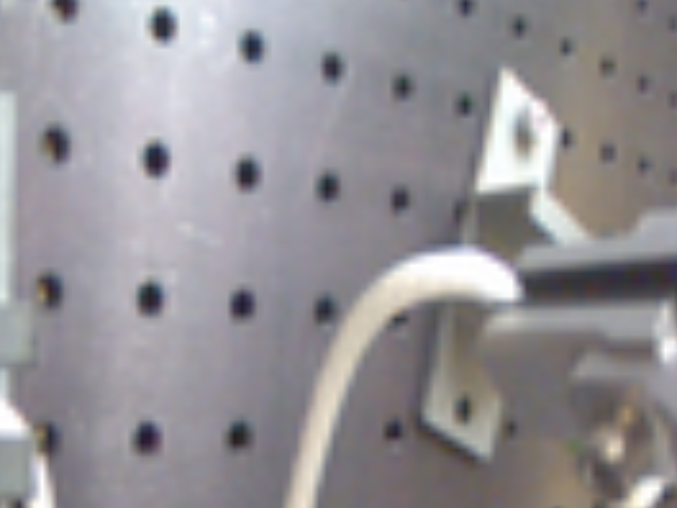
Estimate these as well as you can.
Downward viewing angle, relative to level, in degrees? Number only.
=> 54
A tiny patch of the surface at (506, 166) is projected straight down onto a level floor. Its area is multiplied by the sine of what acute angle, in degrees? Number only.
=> 87
